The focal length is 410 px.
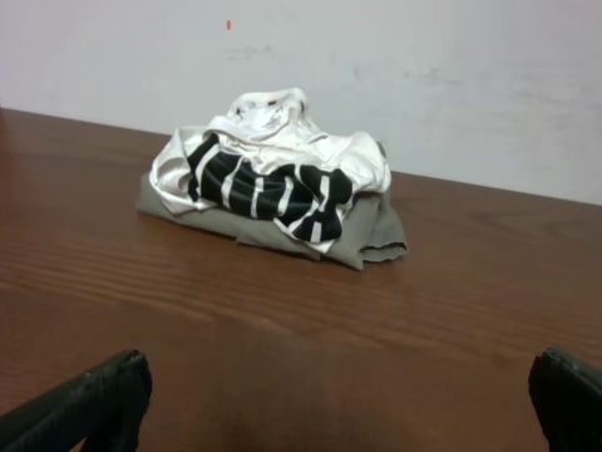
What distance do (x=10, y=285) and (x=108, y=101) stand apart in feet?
1.222

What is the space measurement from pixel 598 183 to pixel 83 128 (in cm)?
77.2

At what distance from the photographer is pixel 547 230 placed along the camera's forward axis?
49.9 centimetres

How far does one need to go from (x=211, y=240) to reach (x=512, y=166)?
0.445m

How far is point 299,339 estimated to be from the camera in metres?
0.315

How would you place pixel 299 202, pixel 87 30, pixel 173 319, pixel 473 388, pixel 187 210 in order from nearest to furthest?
pixel 473 388 → pixel 173 319 → pixel 299 202 → pixel 187 210 → pixel 87 30

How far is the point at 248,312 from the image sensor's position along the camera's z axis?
33.6 cm

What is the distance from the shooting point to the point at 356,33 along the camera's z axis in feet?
1.709

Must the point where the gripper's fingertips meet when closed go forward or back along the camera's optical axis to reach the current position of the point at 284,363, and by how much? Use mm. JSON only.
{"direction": "forward", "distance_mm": 201}

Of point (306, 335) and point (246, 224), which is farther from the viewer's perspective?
point (246, 224)

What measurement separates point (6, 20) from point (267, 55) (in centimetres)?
35.9

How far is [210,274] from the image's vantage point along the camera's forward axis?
37.2 cm

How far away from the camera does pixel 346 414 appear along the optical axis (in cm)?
26.3

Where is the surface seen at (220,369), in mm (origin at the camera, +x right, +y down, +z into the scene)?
(-55, 99, 287)

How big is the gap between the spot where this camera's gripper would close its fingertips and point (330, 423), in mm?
187

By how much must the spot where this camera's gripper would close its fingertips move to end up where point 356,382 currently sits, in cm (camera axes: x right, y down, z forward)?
(3.1, 7.7, 19.1)

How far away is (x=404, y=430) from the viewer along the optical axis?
25.6 centimetres

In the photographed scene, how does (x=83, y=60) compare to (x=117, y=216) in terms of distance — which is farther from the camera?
(x=83, y=60)

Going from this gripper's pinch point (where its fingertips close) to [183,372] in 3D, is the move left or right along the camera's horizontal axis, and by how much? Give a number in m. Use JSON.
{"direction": "left", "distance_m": 0.087}

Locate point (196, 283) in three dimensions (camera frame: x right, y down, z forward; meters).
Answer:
(-0.089, 0.049, 0.361)

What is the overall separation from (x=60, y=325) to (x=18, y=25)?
0.495 m

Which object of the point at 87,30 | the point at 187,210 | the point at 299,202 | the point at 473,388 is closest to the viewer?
the point at 473,388

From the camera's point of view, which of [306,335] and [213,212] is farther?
[213,212]

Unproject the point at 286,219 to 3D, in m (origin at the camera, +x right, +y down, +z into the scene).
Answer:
(-0.012, -0.006, 0.380)

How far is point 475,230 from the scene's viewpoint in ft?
1.579

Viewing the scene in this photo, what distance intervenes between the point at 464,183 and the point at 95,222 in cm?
48.5

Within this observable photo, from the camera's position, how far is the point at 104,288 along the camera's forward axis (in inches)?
13.65
